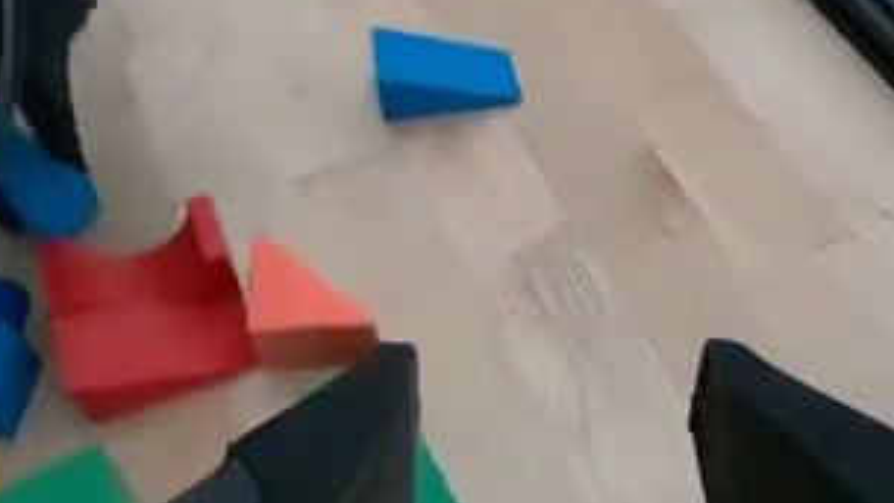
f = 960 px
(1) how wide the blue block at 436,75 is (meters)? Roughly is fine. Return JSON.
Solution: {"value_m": 0.03}
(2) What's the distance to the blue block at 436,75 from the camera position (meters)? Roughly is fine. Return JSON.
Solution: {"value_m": 0.39}
